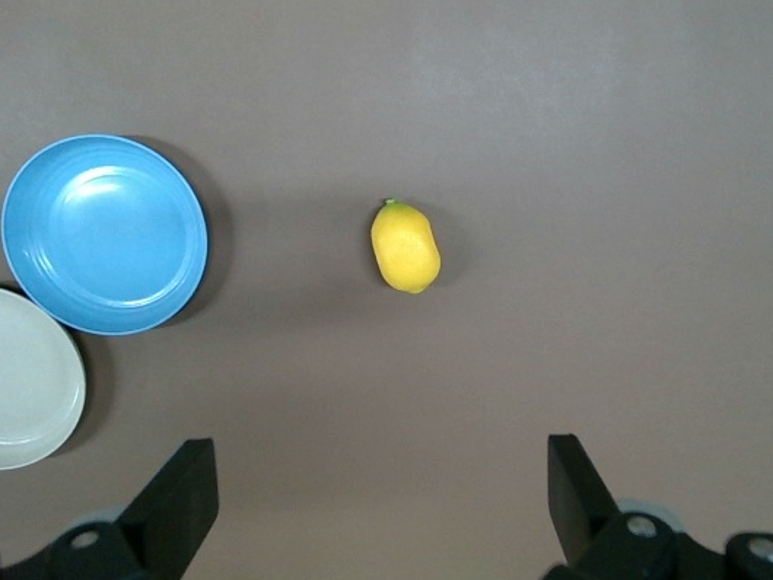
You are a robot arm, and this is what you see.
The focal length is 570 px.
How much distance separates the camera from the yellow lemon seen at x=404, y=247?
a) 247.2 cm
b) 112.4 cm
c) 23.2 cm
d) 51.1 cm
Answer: d) 51.1 cm
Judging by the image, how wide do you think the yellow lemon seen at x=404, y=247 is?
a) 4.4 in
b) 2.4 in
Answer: b) 2.4 in
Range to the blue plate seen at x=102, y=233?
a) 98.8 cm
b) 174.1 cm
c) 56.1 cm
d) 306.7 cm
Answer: c) 56.1 cm
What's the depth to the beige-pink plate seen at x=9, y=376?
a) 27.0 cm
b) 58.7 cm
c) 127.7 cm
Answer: b) 58.7 cm
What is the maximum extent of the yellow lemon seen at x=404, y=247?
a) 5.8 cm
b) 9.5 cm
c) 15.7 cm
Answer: b) 9.5 cm
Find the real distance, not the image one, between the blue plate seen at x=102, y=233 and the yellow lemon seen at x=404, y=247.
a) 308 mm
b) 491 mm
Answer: a) 308 mm
